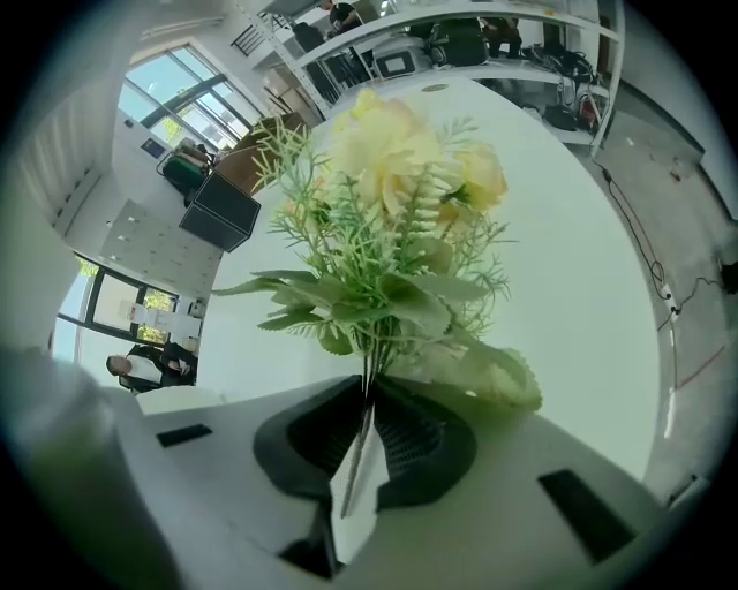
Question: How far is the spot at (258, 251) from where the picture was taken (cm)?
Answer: ~23.9 centimeters.

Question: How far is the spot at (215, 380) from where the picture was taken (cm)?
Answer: ~21.7 centimeters.

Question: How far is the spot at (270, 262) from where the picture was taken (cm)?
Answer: ~21.3 centimeters.

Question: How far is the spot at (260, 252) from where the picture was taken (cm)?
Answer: ~23.6 centimeters.

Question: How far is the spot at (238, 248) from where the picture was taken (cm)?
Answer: ~28.3 centimeters.

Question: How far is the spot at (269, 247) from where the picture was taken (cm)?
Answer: ~22.7 centimeters.

